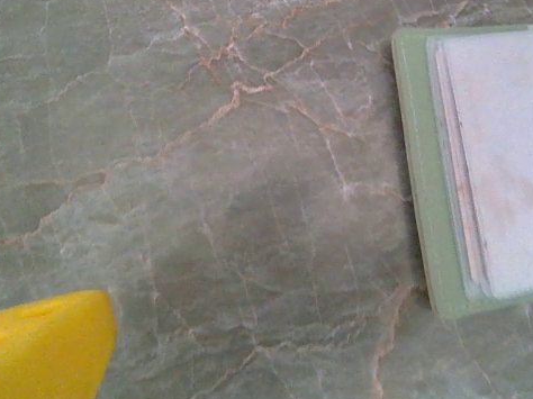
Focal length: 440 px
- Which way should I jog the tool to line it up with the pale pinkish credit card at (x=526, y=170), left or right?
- Right.
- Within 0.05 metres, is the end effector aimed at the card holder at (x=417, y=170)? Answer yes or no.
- Yes.
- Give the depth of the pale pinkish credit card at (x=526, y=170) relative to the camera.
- Approximately 0.161 metres.
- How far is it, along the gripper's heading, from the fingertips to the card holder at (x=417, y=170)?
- Approximately 0.072 metres.
